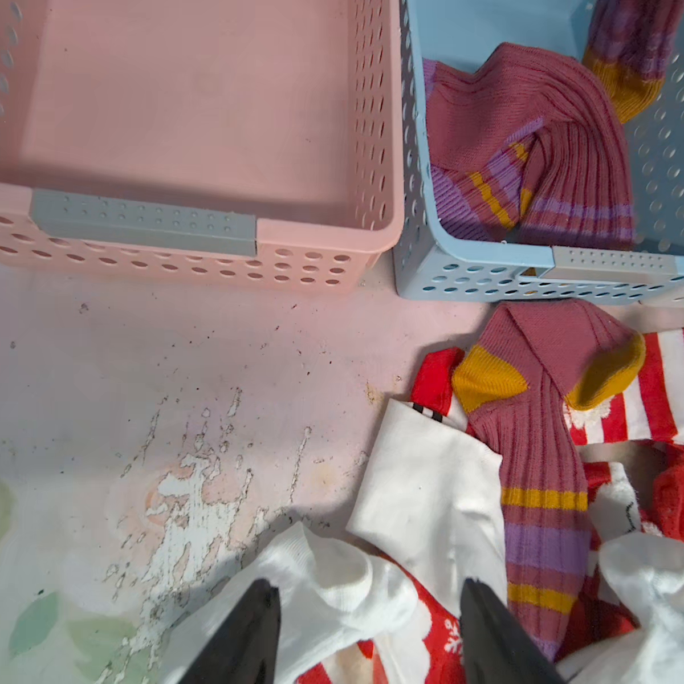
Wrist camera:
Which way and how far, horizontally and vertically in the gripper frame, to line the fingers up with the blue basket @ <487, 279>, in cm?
You'd move 7.2 cm to the right and 2.5 cm up.
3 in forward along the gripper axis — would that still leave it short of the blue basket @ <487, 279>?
Yes.
